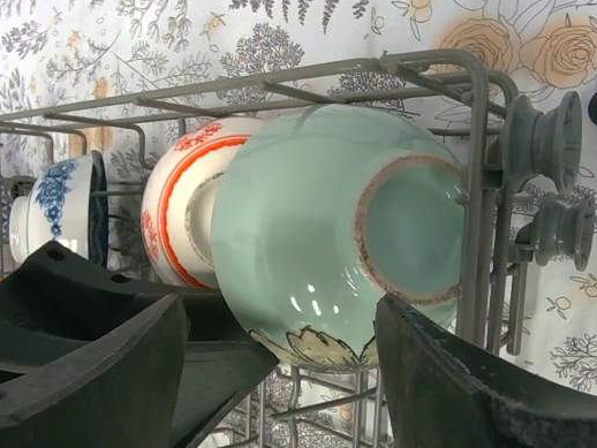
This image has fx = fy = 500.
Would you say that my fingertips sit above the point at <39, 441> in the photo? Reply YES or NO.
YES.
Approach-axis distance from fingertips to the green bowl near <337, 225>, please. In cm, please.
Approximately 3.2 cm.
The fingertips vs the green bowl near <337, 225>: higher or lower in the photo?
Lower.
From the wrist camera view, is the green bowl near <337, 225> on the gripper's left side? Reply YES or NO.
NO.
